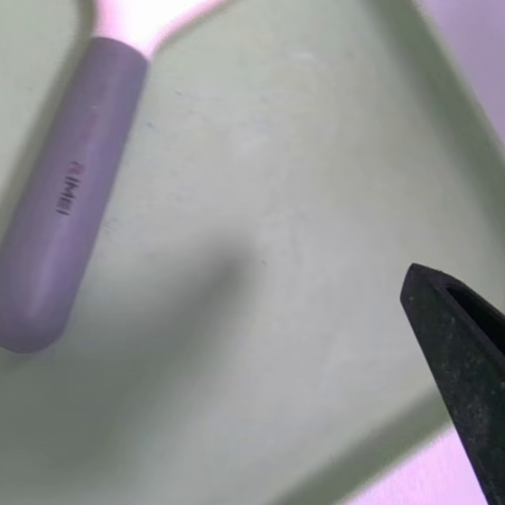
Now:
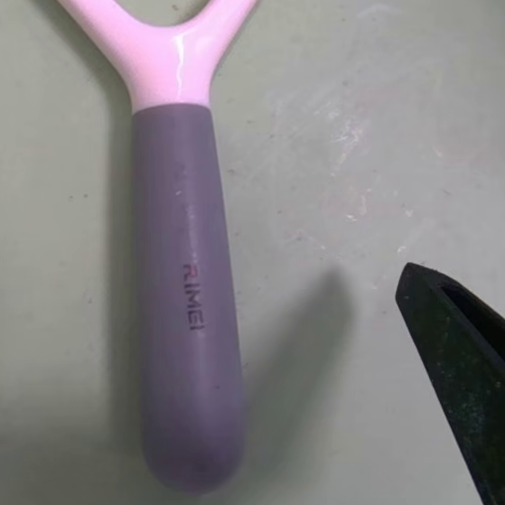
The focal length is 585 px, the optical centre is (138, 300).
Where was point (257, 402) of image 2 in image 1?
[92, 313]
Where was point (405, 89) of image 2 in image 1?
[305, 124]
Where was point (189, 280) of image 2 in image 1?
[73, 176]
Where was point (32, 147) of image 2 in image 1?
[4, 33]
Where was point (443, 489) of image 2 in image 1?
[210, 448]
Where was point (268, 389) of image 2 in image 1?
[106, 307]
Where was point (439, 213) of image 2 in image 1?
[293, 229]
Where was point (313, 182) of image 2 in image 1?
[208, 161]
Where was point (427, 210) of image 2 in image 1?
[285, 222]
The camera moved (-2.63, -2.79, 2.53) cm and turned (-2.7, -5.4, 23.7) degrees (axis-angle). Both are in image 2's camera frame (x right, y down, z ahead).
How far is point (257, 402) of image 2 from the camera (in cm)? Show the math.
Same point in image 1: (92, 313)
Lens distortion: small
Without the rotation = (92, 313) rotated by (2.7, 5.4, -23.7) degrees = (149, 292)
Disparity in y = 292 - 402 = -110 px
Pixels from centre = 292 - 300 = -8 px
Depth = (focal length * move down - pixels from centre * move ahead) / disparity = (585 * (-2.79) - (-8) * 2.53) / (-110) = (-1632.15 - (-20.24)) / (-110) = -1611.91 / (-110) = 14.7 cm
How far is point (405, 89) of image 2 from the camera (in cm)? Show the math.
Same point in image 1: (305, 124)
Lens distortion: small
Without the rotation = (305, 124) rotated by (2.7, 5.4, -23.7) degrees = (273, 23)
Disparity in x = 273 - 405 = -132 px
Pixels from centre = 273 - 138 = 135 px
Depth = (focal length * move right - pixels from centre * move ahead) / disparity = (585 * (-2.63) - 135 * 2.53) / (-132) = (-1538.55 - 341.55) / (-132) = -1880.1 / (-132) = 14.2 cm
